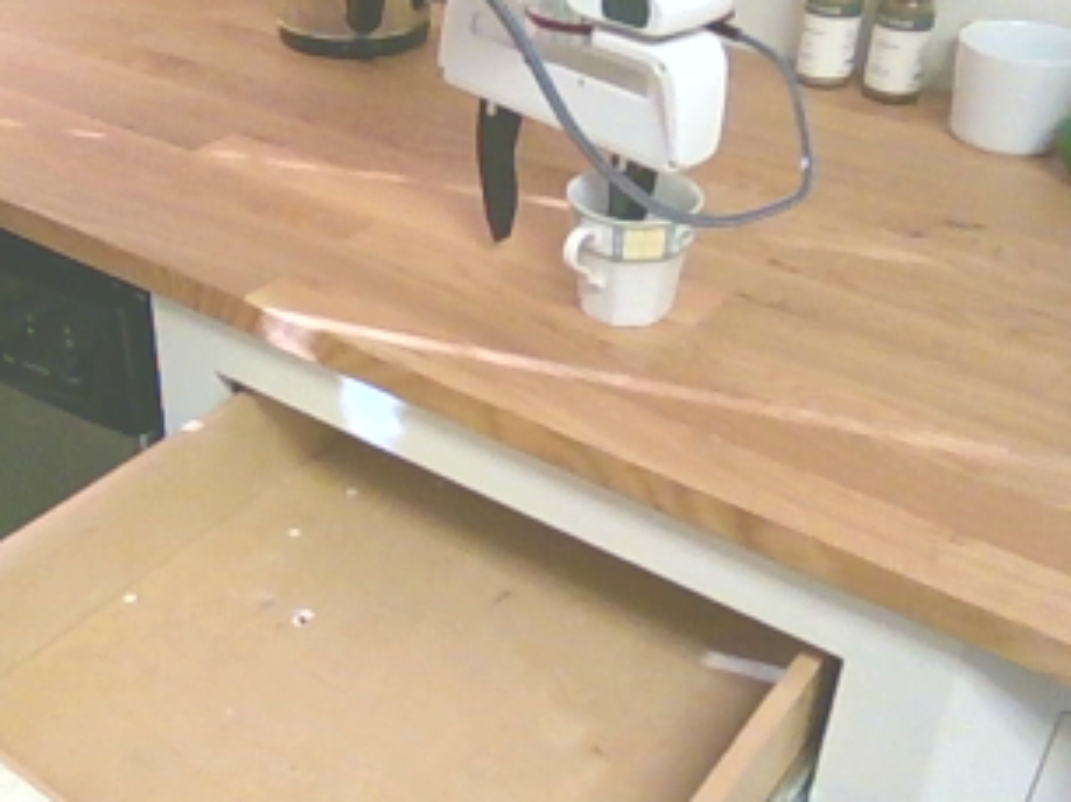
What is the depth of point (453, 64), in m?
0.87
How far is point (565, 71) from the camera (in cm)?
80.2
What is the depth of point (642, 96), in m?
0.76
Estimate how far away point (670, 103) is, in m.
0.74
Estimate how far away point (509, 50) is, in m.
0.83
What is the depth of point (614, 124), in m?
0.79
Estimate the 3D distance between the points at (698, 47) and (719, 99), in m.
0.03
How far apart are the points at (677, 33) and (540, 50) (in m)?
0.10
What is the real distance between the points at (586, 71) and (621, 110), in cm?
3.2
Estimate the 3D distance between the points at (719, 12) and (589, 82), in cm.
8.3
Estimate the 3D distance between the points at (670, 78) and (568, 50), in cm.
8.1
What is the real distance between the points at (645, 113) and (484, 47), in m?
0.13
